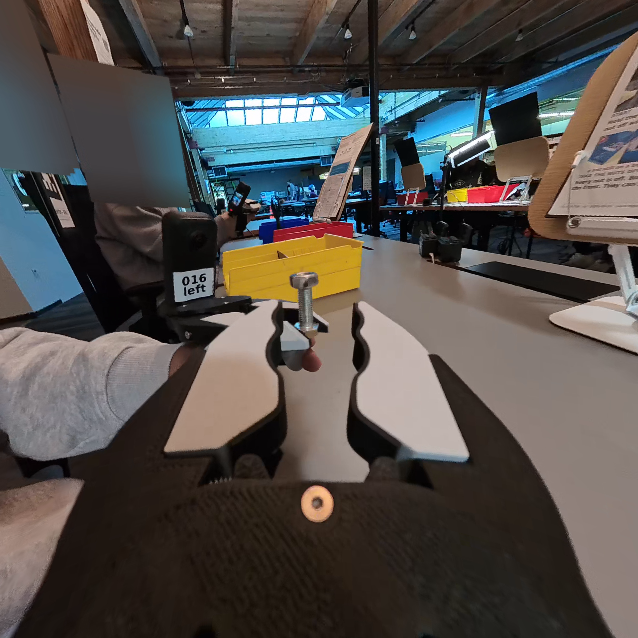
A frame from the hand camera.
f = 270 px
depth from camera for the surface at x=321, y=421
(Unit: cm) 26.9cm
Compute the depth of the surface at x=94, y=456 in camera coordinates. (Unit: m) 0.303m
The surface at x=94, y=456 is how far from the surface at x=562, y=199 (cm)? 63.5cm
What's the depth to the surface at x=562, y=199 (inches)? 13.1in
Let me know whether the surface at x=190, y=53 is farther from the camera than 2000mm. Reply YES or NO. YES
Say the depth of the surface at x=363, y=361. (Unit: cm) 9.9cm
